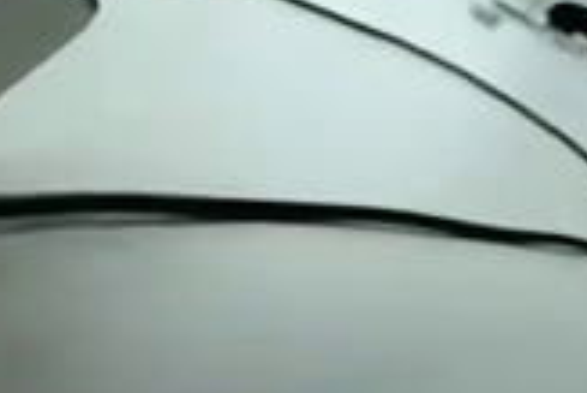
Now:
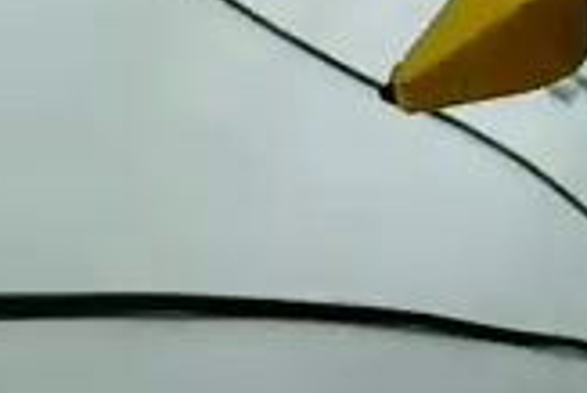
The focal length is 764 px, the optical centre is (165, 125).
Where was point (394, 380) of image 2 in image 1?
[399, 283]
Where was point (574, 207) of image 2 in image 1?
[527, 115]
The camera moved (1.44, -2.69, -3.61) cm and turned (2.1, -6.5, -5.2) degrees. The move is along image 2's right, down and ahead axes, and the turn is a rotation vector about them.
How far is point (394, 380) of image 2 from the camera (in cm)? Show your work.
Same point in image 1: (399, 283)
Lens distortion: too large to triangulate
Depth ~ 27.7 cm
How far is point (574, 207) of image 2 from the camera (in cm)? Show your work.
Same point in image 1: (527, 115)
Lens distortion: too large to triangulate
Depth ~ 58.6 cm
